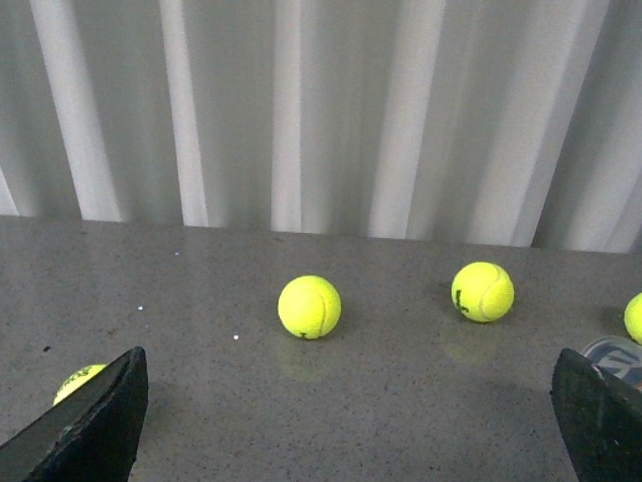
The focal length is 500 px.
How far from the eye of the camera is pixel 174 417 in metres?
0.425

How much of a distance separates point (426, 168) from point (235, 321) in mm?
343

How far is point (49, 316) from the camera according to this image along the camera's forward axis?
0.537 m

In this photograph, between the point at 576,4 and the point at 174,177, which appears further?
the point at 174,177

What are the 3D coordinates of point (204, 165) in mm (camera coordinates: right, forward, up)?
(-162, 688, 105)

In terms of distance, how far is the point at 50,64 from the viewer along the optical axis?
0.627 m

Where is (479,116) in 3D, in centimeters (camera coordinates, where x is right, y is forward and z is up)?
(21.1, 67.8, 16.5)

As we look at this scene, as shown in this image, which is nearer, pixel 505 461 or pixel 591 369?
pixel 591 369

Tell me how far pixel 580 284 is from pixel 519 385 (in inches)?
9.86

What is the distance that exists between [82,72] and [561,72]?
1.964 ft

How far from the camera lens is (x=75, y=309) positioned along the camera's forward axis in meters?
0.553

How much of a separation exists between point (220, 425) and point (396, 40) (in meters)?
0.489

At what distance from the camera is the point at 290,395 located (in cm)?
45.9

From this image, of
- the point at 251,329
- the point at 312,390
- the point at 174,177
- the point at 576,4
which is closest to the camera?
the point at 312,390

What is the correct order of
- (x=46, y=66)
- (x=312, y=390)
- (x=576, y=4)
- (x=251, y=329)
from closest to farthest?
1. (x=312, y=390)
2. (x=251, y=329)
3. (x=576, y=4)
4. (x=46, y=66)

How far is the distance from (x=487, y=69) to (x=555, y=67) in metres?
0.079

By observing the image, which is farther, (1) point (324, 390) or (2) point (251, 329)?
(2) point (251, 329)

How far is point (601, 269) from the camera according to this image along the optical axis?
71.8 cm

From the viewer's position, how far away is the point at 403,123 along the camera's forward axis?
67.0 cm

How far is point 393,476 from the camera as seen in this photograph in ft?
1.279

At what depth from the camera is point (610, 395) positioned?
0.083 m

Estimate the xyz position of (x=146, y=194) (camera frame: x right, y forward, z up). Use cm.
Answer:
(-26.7, 75.1, 7.0)

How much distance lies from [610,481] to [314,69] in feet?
1.990
